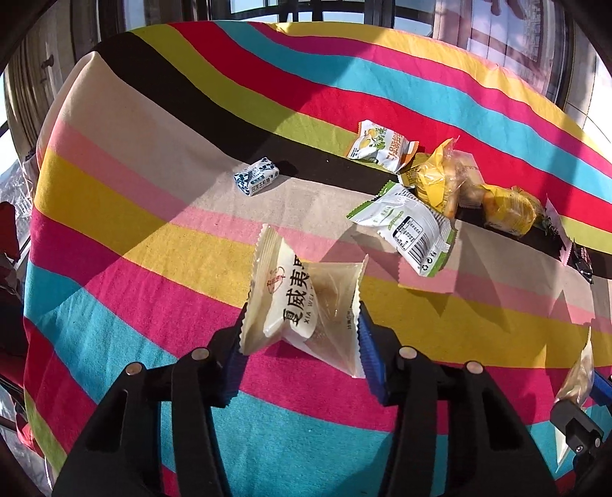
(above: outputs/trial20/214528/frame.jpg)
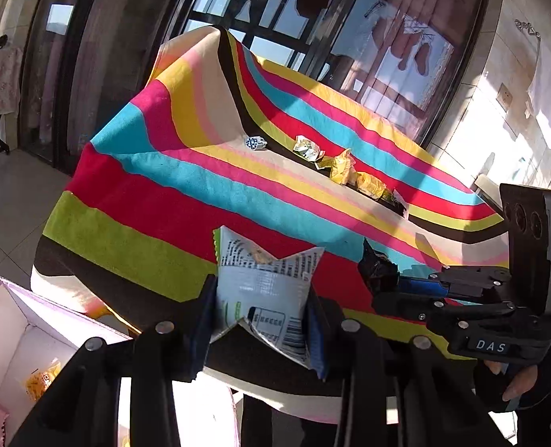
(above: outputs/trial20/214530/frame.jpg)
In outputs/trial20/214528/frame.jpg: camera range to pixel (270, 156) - 21.6 cm
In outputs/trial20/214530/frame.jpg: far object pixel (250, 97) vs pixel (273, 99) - pixel (273, 99)
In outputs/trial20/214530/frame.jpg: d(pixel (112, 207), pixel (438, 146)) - 98.9 cm
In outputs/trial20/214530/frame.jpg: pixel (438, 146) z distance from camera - 74.8 cm
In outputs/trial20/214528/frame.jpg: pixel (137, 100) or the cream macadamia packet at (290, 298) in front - the cream macadamia packet at (290, 298)
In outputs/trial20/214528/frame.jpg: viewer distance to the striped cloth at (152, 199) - 16.9 cm
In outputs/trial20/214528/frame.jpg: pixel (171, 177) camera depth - 17.5 cm
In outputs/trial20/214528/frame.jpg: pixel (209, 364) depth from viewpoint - 7.0 cm
